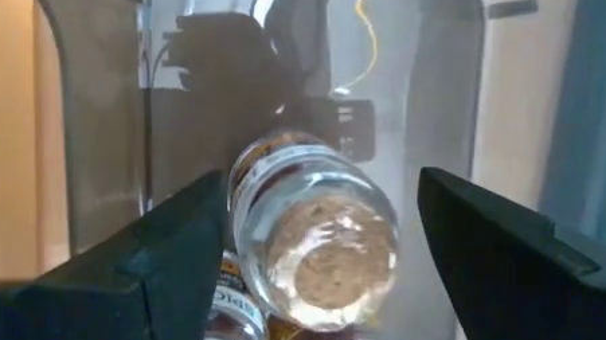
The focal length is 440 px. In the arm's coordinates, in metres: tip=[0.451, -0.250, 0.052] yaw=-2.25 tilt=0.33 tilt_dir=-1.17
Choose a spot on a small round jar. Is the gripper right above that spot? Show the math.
Small round jar: pixel (312, 238)
Going straight down, the gripper lands at: (322, 192)
Gap right in the picture ≈ -0.005 m
Gap up in the picture ≈ -0.007 m
Picture right, in the arm's axes = (cos(yaw), sin(yaw)) = (cos(-2.25), sin(-2.25)) = (-0.628, -0.778)
Picture up, in the arm's axes = (-sin(yaw), cos(yaw)) = (0.778, -0.628)
Move = gap right * picture right + gap up * picture up = -0.005 * (-0.628, -0.778) + (-0.007) * (0.778, -0.628) = (-0.002, 0.008) m
New position = tip + move = (0.451, -0.250) + (-0.002, 0.008) = (0.449, -0.242) m
Distance to move = sqrt((-0.002)^2 + 0.008^2) = 0.008 m
Lined up (within 0.02 m)? 0.008 < 0.02, so yes
